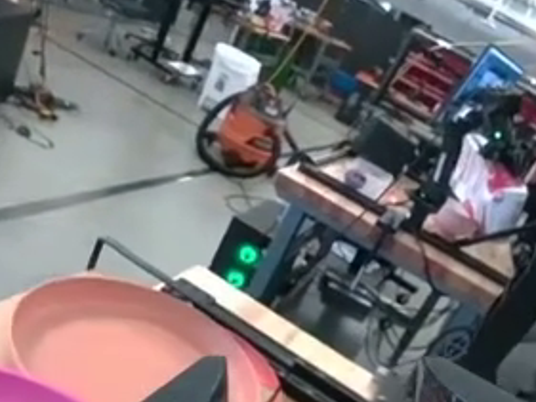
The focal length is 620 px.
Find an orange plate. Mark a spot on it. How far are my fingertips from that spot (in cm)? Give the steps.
Where the fingertips would meet: pixel (331, 385), depth ≈ 11.0 cm
Orange plate: pixel (107, 336), depth ≈ 47.9 cm
Ahead = object depth − fingertip depth = 47.9 − 11.0 = 36.9 cm
Right of the fingertips ≈ -14.0 cm
Down from the fingertips ≈ 2.7 cm
Distance = √(ahead² + right² + down²) = √(36.9² + (-14.0)² + 2.7²) = 39.6 cm
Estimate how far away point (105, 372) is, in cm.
44.2
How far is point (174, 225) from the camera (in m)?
3.279
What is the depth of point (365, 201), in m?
1.876
